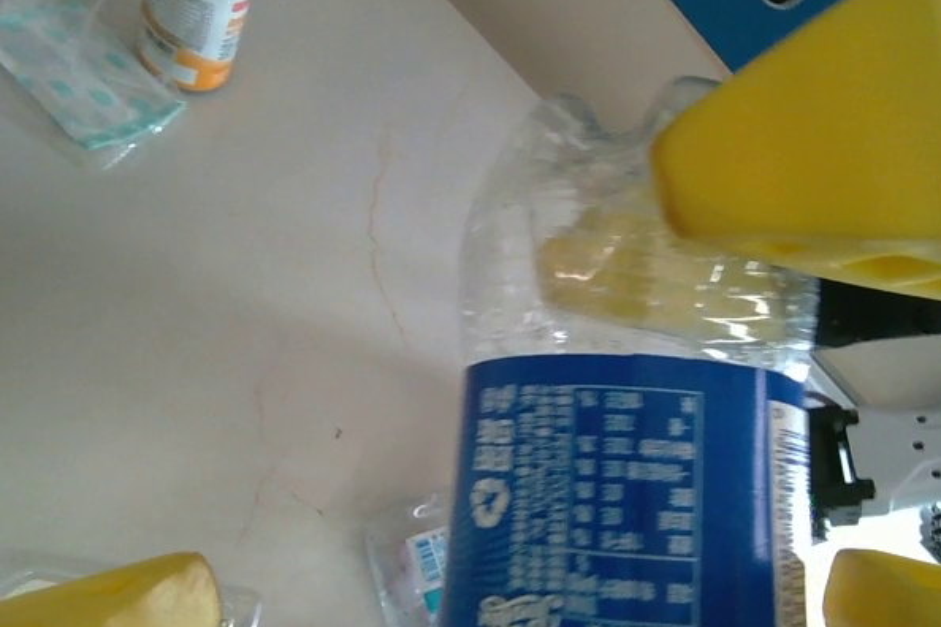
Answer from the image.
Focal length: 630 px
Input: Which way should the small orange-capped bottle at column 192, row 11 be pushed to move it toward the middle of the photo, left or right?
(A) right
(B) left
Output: (A)
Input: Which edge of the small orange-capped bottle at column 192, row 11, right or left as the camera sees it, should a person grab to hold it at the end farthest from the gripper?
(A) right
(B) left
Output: (B)
